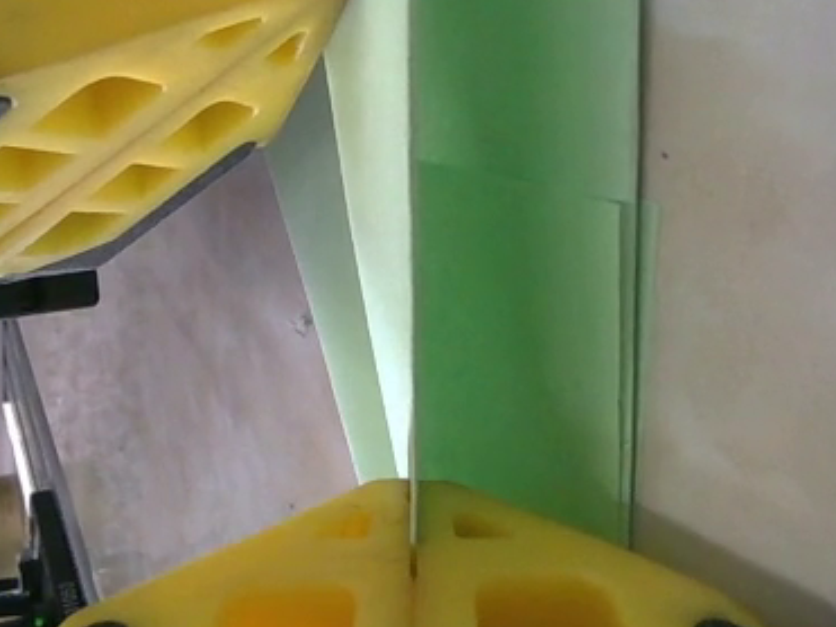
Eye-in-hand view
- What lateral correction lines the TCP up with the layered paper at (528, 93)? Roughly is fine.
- 12 mm right
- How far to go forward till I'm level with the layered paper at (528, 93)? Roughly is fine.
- 14 mm
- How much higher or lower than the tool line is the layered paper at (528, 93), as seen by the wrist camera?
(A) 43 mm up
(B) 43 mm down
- A
